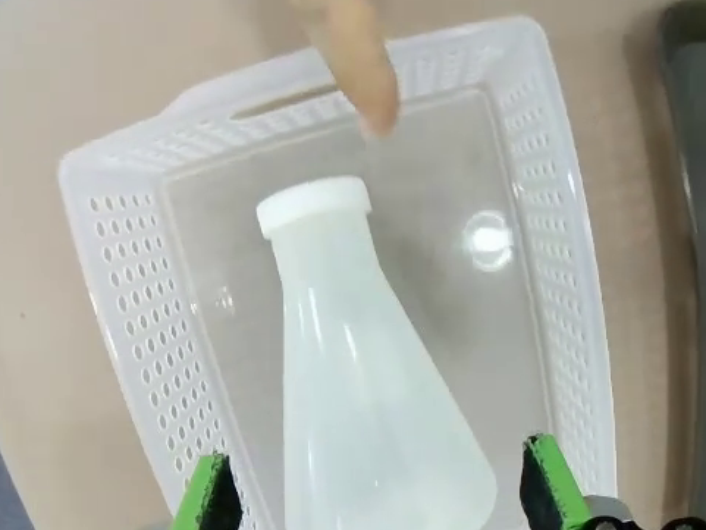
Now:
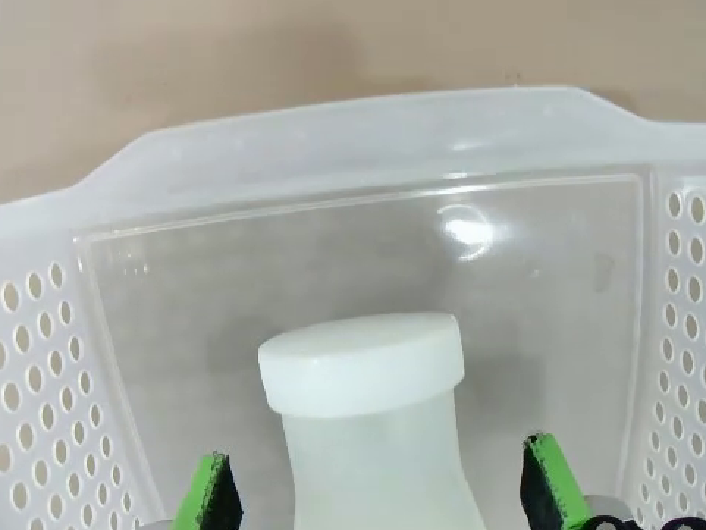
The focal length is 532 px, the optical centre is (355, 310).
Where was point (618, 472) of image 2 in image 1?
[520, 301]
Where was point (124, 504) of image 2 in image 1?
[185, 345]
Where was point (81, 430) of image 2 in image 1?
[159, 287]
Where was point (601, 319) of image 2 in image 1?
[470, 187]
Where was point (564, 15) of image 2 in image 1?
[411, 14]
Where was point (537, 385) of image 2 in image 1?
[437, 235]
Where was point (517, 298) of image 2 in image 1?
[409, 180]
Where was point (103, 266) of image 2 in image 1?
[171, 197]
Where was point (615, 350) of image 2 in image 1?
[487, 207]
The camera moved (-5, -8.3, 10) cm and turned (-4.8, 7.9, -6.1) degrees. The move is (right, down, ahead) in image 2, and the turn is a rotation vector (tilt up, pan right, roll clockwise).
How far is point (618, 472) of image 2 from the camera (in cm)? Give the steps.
In image 1: (520, 301)
Lens distortion: too large to triangulate
Estimated depth ≈ 18.1 cm
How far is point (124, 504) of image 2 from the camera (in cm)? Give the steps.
In image 1: (185, 345)
Lens distortion: too large to triangulate
Estimated depth ≈ 16.3 cm
